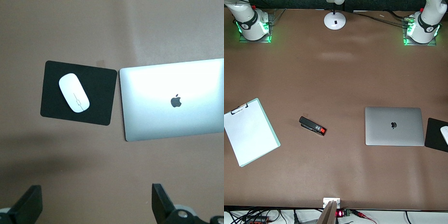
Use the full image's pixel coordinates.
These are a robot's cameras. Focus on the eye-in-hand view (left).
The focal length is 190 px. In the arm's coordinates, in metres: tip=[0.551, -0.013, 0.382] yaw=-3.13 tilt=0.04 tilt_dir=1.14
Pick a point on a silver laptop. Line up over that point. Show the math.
Silver laptop: at (175, 98)
Going straight down, the gripper lands at: (108, 122)
Gap right in the picture ≈ 0.192 m
Gap up in the picture ≈ 0.065 m
Picture right, in the arm's axes = (cos(yaw), sin(yaw)) = (cos(-3.13), sin(-3.13)) = (-1.000, -0.012)
Picture up, in the arm's axes = (-sin(yaw), cos(yaw)) = (0.012, -1.000)
Move = gap right × picture right + gap up × picture up = 0.192 × (-1.000, -0.012) + 0.065 × (0.012, -1.000) = (-0.191, -0.067) m
Target = tip + move = (0.551, -0.013) + (-0.191, -0.067) = (0.360, -0.080) m
Length of the move = √((-0.191)² + (-0.067)²) = 0.202 m
Lined up before the move (within 0.02 m)? 0.202 ≥ 0.02, so no
